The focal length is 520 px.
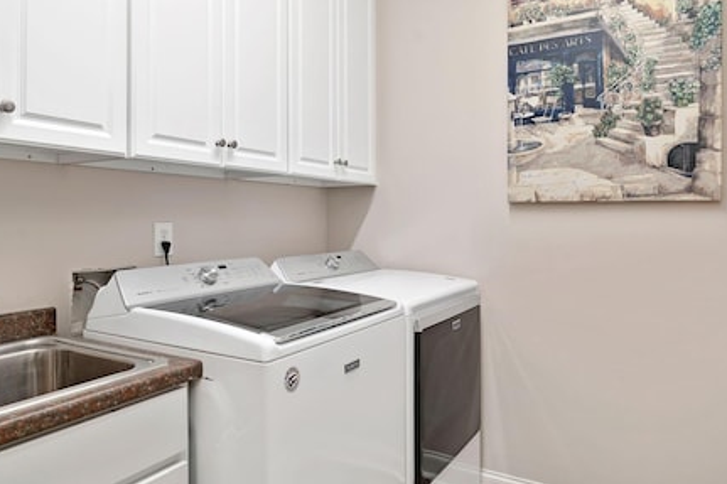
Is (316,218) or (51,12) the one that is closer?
(51,12)

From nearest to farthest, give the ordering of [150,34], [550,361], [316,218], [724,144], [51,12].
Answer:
[51,12]
[150,34]
[724,144]
[550,361]
[316,218]

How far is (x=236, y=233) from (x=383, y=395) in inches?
38.5

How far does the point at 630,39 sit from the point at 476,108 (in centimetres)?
64

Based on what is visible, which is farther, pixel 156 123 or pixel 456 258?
pixel 456 258

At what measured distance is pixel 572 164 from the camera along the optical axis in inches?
82.4

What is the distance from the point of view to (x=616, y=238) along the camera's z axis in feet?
6.74

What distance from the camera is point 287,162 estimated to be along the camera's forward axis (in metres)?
1.98

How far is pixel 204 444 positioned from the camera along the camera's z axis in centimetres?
133

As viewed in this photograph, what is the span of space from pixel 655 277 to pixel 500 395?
81 centimetres

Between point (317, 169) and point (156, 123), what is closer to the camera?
point (156, 123)

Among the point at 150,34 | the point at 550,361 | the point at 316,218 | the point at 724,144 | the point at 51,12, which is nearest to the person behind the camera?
the point at 51,12

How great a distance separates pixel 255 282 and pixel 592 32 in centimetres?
162

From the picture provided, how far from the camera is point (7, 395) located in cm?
139

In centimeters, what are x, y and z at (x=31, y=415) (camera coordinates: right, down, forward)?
(-60, 31, 95)

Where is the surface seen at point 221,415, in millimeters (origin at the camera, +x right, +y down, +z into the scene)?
(-348, 422, 1299)

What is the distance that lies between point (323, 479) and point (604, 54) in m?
1.81

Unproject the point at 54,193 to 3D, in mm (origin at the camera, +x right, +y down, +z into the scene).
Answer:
(-943, -152, 1566)

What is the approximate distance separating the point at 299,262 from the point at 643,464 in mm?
1537

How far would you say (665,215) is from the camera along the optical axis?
1960 mm

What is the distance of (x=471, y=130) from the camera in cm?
233

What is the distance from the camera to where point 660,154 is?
1.93m

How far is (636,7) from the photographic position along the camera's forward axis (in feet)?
6.33
